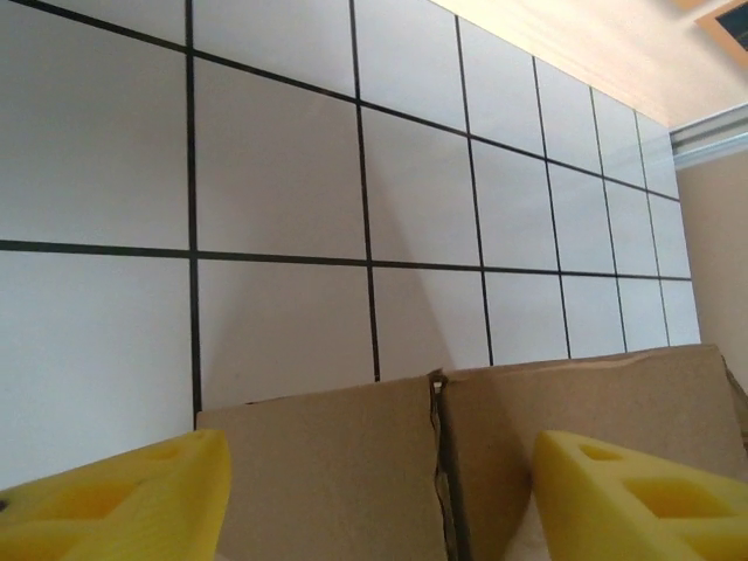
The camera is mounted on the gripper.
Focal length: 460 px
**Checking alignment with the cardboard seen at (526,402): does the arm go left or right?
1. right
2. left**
1

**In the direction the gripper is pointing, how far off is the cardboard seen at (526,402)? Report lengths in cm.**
1.1 cm

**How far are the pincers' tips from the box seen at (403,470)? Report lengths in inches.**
0.3 in

